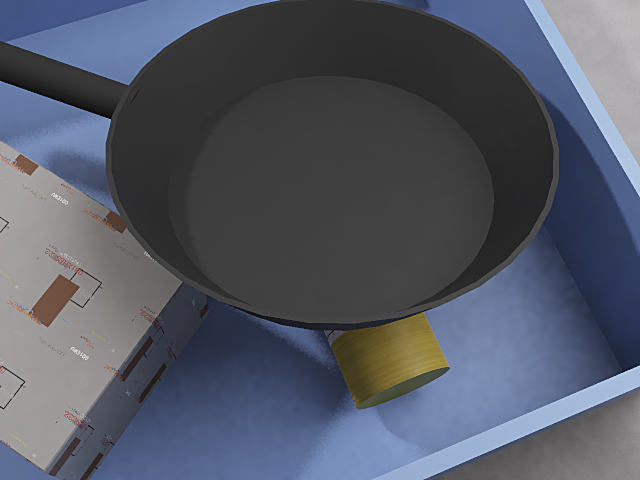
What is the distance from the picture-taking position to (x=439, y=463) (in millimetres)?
392

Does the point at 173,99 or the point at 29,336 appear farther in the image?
the point at 173,99

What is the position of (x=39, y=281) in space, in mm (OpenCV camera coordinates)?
(-148, 22, 439)

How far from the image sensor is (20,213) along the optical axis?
0.452 m

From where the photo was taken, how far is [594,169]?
48.3 centimetres

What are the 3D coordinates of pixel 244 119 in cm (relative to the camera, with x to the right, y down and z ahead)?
(-4.6, -7.4, 50.9)

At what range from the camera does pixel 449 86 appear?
51.0 centimetres

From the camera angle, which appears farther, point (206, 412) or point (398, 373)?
point (206, 412)

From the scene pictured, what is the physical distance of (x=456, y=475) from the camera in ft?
1.664

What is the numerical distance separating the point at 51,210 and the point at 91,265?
0.131 ft

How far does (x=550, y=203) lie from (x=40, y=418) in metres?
0.275

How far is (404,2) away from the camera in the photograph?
2.064ft

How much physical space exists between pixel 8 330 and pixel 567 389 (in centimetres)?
33.6

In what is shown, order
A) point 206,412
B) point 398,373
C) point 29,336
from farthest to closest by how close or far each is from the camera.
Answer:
point 206,412
point 398,373
point 29,336

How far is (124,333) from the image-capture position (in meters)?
0.431

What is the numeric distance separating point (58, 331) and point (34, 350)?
15 mm

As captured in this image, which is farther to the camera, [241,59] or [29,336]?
[241,59]

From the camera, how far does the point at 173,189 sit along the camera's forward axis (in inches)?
18.66

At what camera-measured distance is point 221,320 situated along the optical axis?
0.531 meters

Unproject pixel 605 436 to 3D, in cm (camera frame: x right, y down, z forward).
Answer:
(17.9, 12.3, 52.1)

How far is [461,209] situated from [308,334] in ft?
0.437

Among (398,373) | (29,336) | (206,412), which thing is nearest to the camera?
(29,336)

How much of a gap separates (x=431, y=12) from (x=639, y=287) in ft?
0.869
